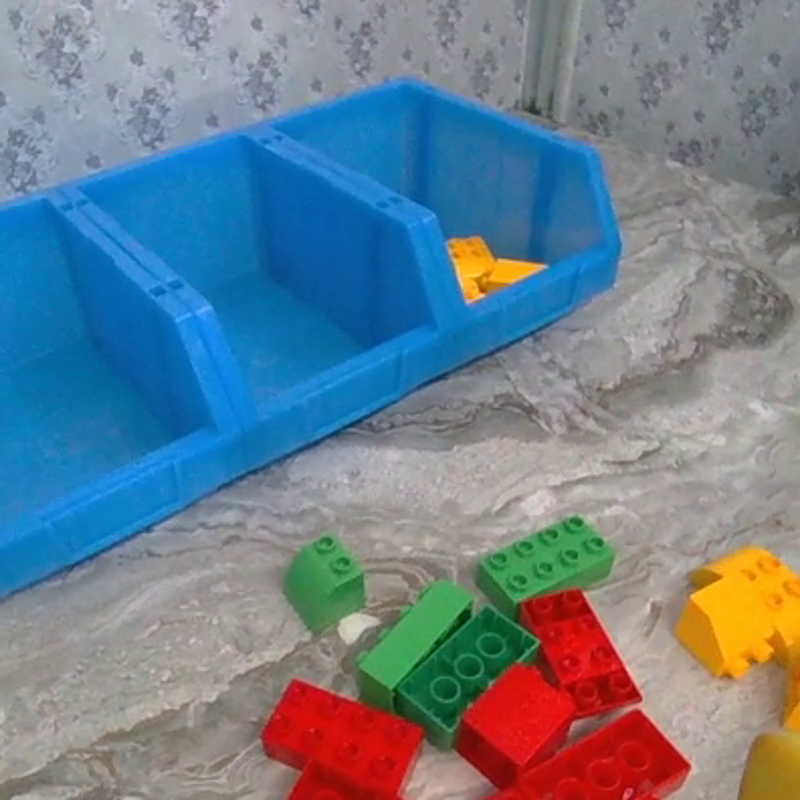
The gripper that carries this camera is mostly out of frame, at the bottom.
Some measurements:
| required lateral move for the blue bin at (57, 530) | left |
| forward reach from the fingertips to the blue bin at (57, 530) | 28.4 cm |
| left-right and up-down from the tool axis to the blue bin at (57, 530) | left 14.3 cm, down 12.2 cm |
